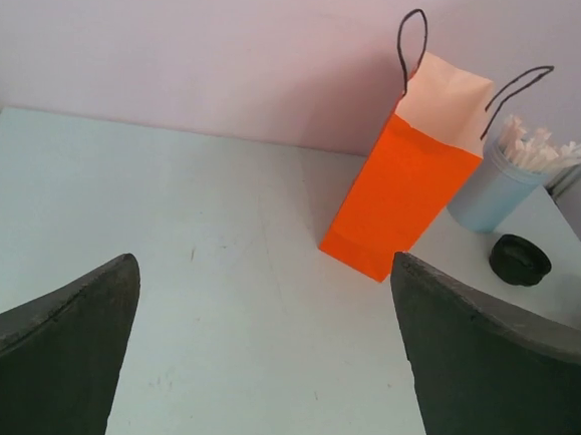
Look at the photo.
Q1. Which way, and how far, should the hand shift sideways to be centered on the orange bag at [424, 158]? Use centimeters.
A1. Right by 18.3 centimeters

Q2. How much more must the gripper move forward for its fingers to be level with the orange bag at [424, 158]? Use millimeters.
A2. Approximately 281 millimeters

